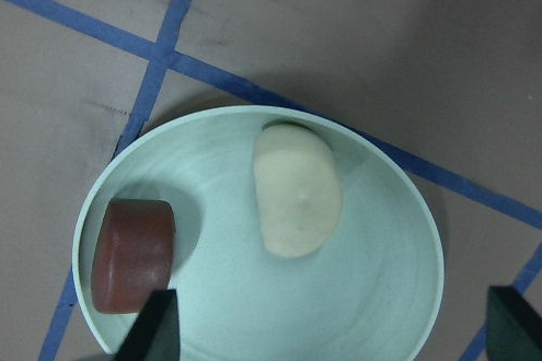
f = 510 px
TCP correction for the plate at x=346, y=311: Right by 2.1 cm, then down by 7.1 cm.
the plate ahead of fingertips along the approach axis: 13.4 cm.
